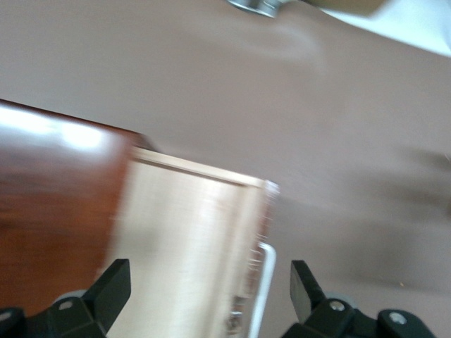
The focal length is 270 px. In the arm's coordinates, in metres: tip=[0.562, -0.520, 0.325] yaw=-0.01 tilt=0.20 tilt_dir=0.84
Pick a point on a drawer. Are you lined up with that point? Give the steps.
Drawer: at (191, 246)
Where the gripper would land: (200, 228)
Gap right in the picture ≈ -0.012 m
Gap up in the picture ≈ -0.022 m
Picture right, in the arm's axes = (cos(yaw), sin(yaw)) = (cos(-0.01), sin(-0.01)) = (1.000, -0.010)
Picture up, in the arm's axes = (-sin(yaw), cos(yaw)) = (0.010, 1.000)
Move = gap right * picture right + gap up * picture up = -0.012 * (1.000, -0.010) + (-0.022) * (0.010, 1.000) = (-0.012, -0.022) m
Target = tip + move = (0.562, -0.520) + (-0.012, -0.022) = (0.550, -0.542) m
Length of the move = sqrt((-0.012)^2 + (-0.022)^2) = 0.025 m
Lined up (within 0.02 m)? 0.025 >= 0.02, so no
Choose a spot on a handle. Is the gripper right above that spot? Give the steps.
Handle: at (267, 282)
Where the gripper would land: (200, 228)
Gap right in the picture ≈ 0.126 m
Gap up in the picture ≈ -0.120 m
Picture right, in the arm's axes = (cos(yaw), sin(yaw)) = (cos(-0.01), sin(-0.01)) = (1.000, -0.010)
Picture up, in the arm's axes = (-sin(yaw), cos(yaw)) = (0.010, 1.000)
Move = gap right * picture right + gap up * picture up = 0.126 * (1.000, -0.010) + (-0.120) * (0.010, 1.000) = (0.125, -0.121) m
Target = tip + move = (0.562, -0.520) + (0.125, -0.121) = (0.687, -0.641) m
Length of the move = sqrt(0.125^2 + (-0.121)^2) = 0.174 m
Lined up (within 0.02 m)? 0.174 >= 0.02, so no
